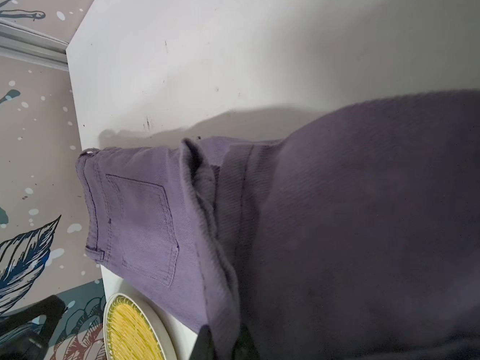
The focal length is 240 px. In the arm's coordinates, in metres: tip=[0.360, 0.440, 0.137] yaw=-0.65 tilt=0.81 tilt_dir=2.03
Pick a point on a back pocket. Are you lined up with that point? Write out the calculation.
Back pocket: at (144, 248)
Going straight down, the gripper lands at: (335, 256)
Error right in the image ≈ -0.213 m
Error up in the image ≈ -0.034 m, after correcting for the viewing angle (in raw pixels, the point is above the landing spot)
Image right, in the arm's axes = (cos(yaw), sin(yaw)) = (cos(-0.65), sin(-0.65)) = (0.796, -0.605)
Image up, in the arm's axes = (-sin(yaw), cos(yaw)) = (0.605, 0.796)
Move = error right · image right + error up · image up = -0.213 · (0.796, -0.605) + (-0.034) · (0.605, 0.796) = (-0.190, 0.102) m
New position = tip + move = (0.360, 0.440) + (-0.190, 0.102) = (0.170, 0.542) m
Distance to move = √((-0.190)² + 0.102²) = 0.216 m
Lined up (within 0.02 m)? 0.216 ≥ 0.02, so no
